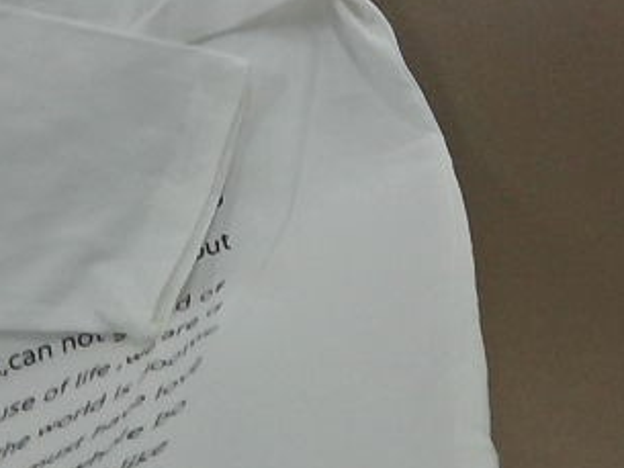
The point at x=590, y=254 lies at roughly 41.6 cm from the camera.
Measured from the camera, the point at x=195, y=139 is 40.4 cm away.
The range from the camera to the point at x=37, y=246 is 40.2 cm.
